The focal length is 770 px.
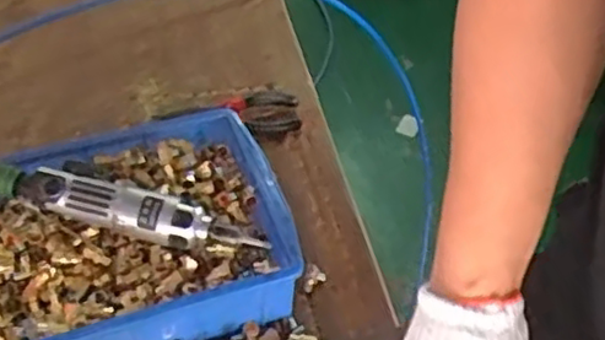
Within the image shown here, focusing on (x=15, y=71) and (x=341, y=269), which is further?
(x=15, y=71)

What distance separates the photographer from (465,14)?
0.459 metres

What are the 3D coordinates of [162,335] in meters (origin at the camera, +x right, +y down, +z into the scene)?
(-0.115, 0.135, 0.637)

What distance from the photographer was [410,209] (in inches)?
69.12

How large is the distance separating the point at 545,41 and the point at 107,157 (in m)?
0.428

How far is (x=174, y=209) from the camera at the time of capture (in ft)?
2.086

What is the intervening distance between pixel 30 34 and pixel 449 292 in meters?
0.618

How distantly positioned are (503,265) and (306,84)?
1.598ft

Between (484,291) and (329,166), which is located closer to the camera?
(484,291)

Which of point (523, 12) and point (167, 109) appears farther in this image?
point (167, 109)

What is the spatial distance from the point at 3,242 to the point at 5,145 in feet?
0.630

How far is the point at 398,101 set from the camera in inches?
77.19

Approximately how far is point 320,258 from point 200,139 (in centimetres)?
16.1

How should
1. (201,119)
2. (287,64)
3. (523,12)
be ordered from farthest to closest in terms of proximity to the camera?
(287,64) → (201,119) → (523,12)

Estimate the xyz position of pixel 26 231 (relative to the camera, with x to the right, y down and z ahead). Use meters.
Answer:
(-0.232, 0.051, 0.652)

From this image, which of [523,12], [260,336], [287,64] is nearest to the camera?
[523,12]

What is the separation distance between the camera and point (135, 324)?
0.592 meters

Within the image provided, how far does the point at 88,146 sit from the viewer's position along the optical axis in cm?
70.9

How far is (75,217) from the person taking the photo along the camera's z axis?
0.649 m

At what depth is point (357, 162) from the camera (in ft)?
6.168

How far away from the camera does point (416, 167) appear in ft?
6.080

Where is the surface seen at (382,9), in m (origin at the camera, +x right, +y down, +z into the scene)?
(0.209, -0.422, 2.020)

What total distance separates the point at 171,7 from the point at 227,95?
0.172 meters
